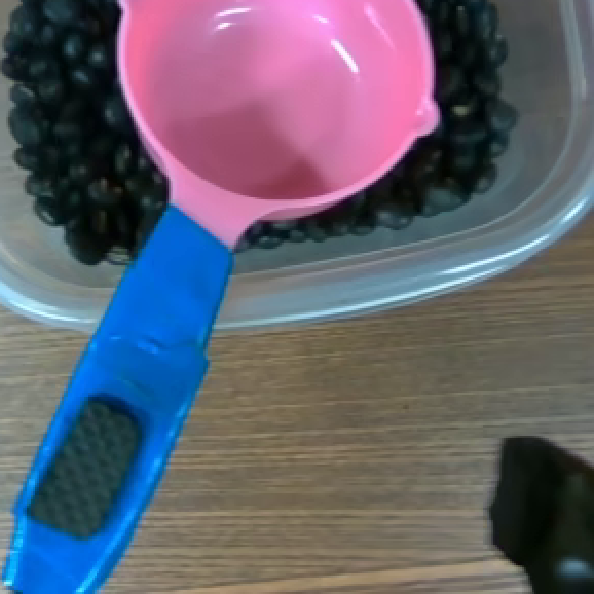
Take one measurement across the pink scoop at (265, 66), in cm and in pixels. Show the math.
Physical size ≈ 7.4 cm
Opposite edges: (136, 124), (412, 2)
Apparent size = √((412 − 136)² + (124 − 2)²) = 302 px
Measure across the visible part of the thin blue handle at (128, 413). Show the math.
Physical size ≈ 2.4 cm
Opposite edges: (68, 386), (176, 436)
Apparent size = √((176 − 68)² + (436 − 386)²) = 119 px
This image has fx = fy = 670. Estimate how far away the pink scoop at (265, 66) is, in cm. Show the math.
Distance from the camera = focal length × physical size ÷ apparent size = 670 × 7.4 ÷ 302 = 16.4 cm
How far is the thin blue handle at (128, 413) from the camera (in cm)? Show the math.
Distance from the camera = focal length × physical size ÷ apparent size = 670 × 2.4 ÷ 119 = 13.5 cm
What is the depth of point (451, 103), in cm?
18.1
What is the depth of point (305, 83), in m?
0.173
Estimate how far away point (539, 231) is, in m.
0.145
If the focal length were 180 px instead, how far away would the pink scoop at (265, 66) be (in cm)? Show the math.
Distance from the camera = focal length × physical size ÷ apparent size = 180 × 7.4 ÷ 302 = 4.4 cm
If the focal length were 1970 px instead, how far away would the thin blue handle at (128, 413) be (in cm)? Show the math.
Distance from the camera = focal length × physical size ÷ apparent size = 1970 × 2.4 ÷ 119 = 39.7 cm
